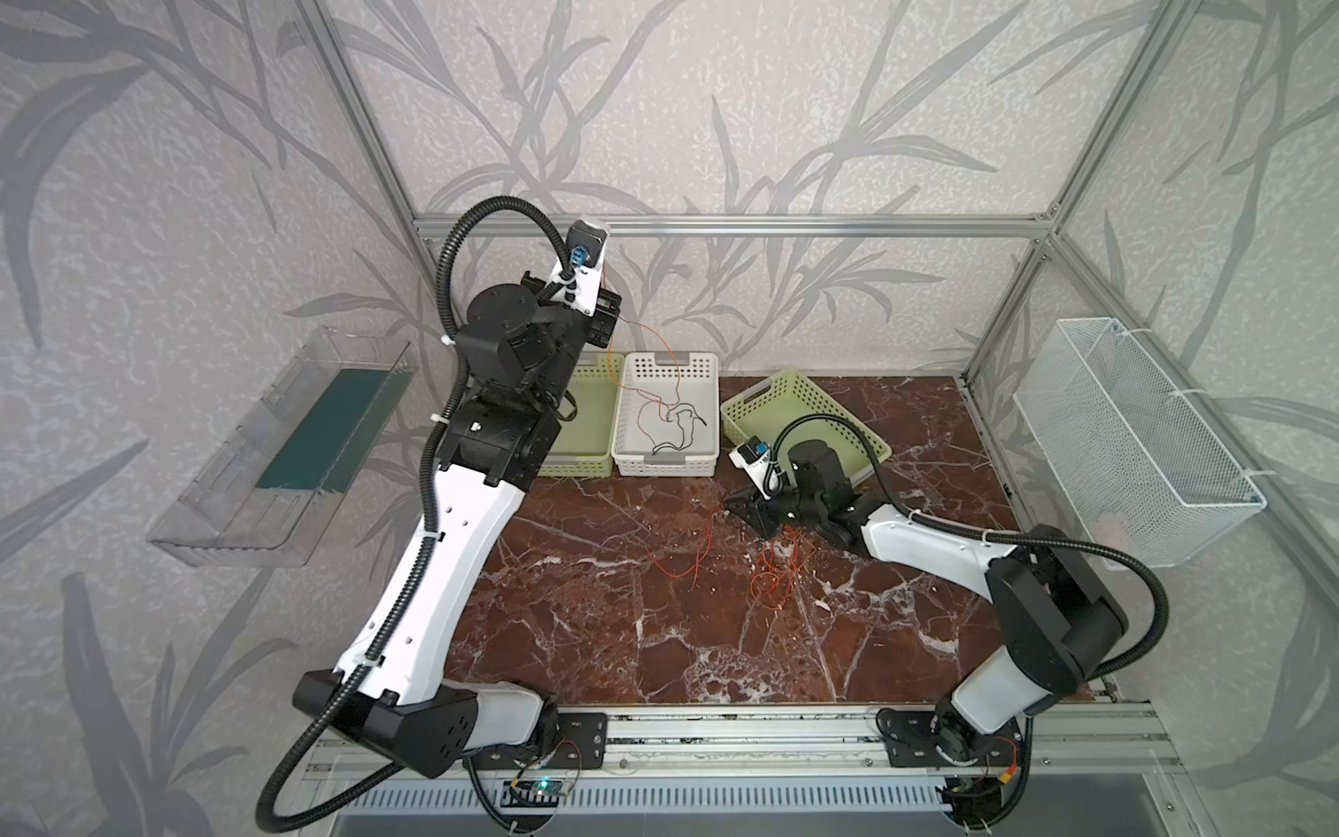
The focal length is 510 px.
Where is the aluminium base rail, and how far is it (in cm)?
(1070, 741), 76.5 cm
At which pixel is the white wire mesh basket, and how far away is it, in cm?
(1160, 488), 62.4 cm
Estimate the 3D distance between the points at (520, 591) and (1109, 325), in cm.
107.1
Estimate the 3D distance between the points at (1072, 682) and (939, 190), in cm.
82.6
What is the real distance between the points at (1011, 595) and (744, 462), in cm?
40.1
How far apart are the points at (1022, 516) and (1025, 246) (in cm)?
54.2
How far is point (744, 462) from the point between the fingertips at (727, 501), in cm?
11.5
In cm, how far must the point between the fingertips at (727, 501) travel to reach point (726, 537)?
12.5
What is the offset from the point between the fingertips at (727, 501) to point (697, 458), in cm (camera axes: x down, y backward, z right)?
-6.4, -12.2, -5.1
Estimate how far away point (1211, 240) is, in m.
0.694
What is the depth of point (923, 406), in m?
1.184
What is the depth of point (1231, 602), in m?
0.667
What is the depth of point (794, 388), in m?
1.163
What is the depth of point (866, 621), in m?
0.869
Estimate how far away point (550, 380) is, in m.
0.486
